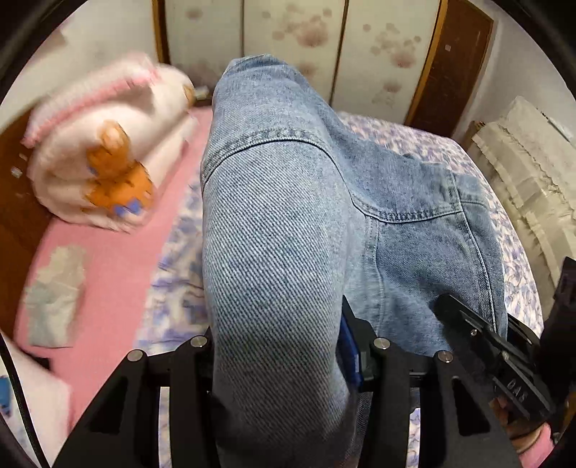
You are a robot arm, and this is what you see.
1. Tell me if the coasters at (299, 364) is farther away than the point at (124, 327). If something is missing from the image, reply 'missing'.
missing
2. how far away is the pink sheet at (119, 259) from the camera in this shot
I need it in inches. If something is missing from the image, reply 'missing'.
19.3
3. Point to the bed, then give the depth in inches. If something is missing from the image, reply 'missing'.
(414, 140), 37.5 inches
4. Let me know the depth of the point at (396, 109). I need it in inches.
64.4
